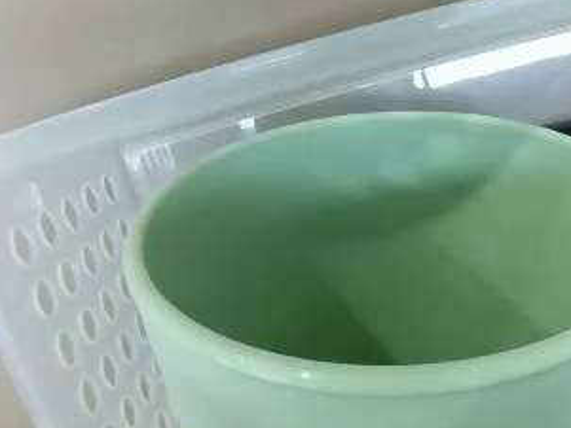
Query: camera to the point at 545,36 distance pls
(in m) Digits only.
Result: 0.177
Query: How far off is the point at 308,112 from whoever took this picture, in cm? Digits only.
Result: 18.8
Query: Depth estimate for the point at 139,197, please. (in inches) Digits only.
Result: 7.7
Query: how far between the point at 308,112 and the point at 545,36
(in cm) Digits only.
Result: 7.0
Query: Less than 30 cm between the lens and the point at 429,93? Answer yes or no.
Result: yes
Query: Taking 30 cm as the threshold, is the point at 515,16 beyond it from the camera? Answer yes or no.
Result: no
